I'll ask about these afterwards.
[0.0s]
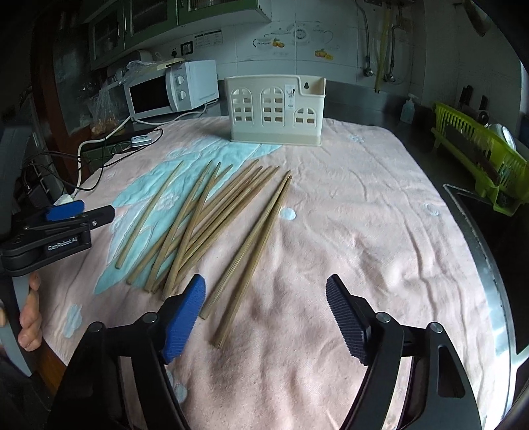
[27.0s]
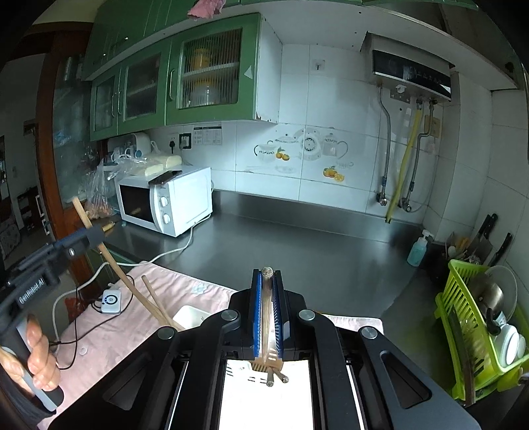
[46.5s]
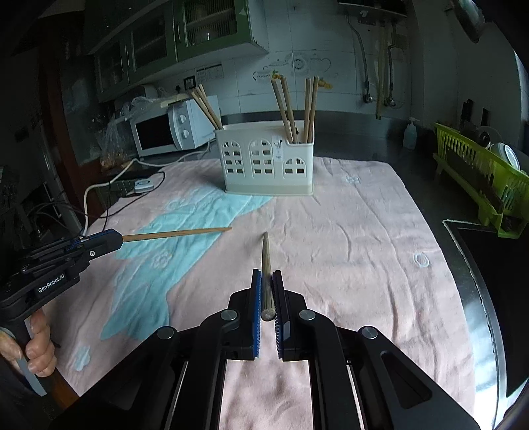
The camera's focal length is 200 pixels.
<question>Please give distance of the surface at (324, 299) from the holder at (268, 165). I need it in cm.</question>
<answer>27.0 cm</answer>
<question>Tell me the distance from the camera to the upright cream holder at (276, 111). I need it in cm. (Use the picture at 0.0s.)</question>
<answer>34.8 cm</answer>
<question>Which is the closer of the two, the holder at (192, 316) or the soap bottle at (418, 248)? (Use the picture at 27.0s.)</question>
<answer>the holder</answer>
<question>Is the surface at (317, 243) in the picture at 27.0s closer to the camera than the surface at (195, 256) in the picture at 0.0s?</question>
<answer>no</answer>
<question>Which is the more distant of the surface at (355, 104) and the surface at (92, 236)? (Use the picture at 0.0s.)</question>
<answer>the surface at (355, 104)</answer>
